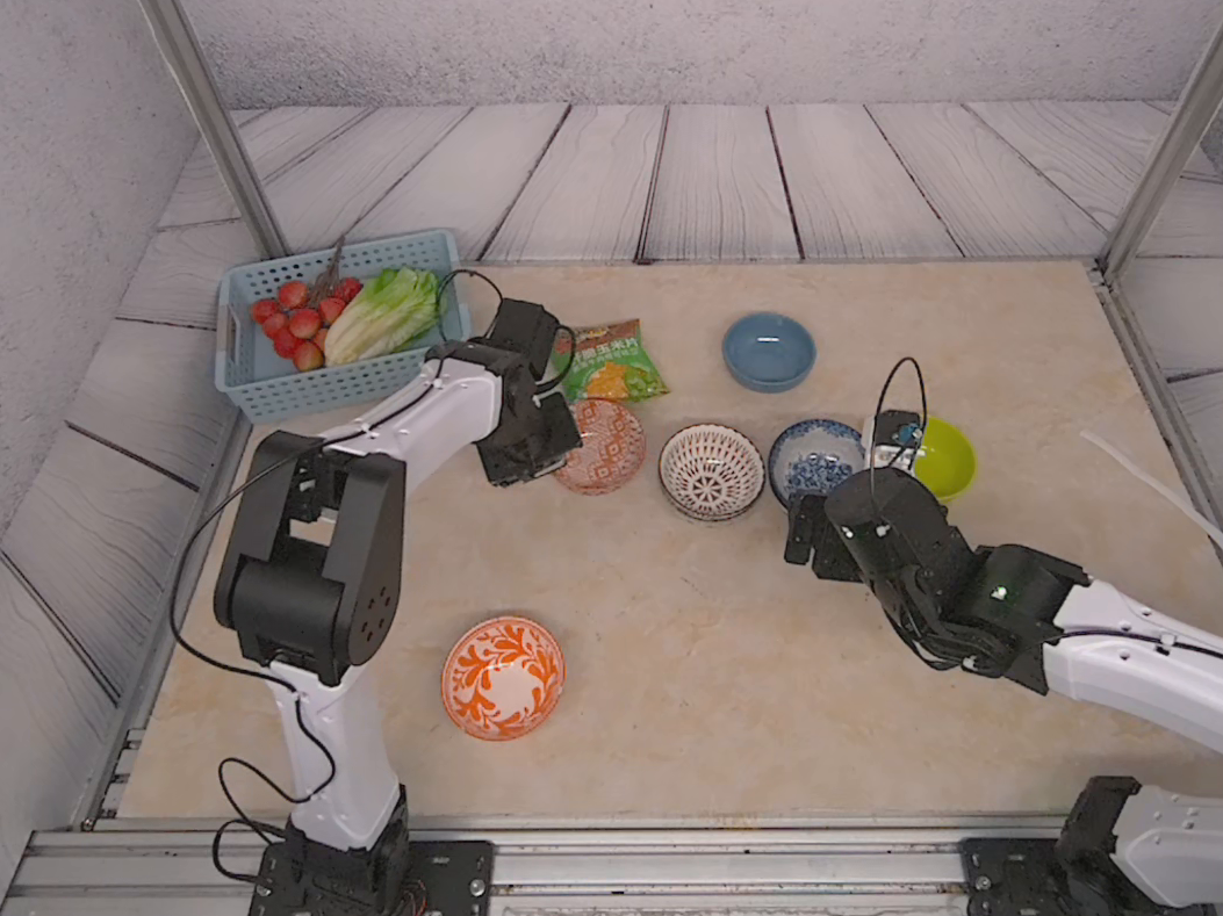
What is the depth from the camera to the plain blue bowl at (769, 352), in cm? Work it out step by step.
Real size ~ 11.0 cm
Edges: (725, 352), (813, 352)
Apparent size = 813 - 725 = 88 px
Focal length ~ 880 px
Distance from the camera = focal length * real size / apparent size = 880 * 11.0 / 88 = 110.0 cm
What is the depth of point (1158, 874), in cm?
60.0
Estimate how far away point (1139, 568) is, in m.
0.942
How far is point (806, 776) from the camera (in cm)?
81.0
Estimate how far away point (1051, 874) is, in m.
0.743
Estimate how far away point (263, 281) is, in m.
1.150
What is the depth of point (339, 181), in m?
1.170
